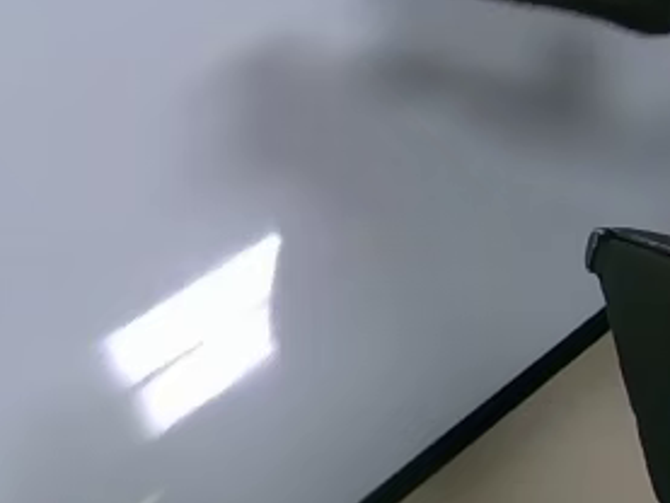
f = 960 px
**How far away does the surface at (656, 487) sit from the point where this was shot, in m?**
0.100 m

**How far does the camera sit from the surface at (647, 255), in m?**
0.102 m

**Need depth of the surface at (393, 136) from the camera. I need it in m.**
0.223 m

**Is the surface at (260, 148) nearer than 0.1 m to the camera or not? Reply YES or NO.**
NO

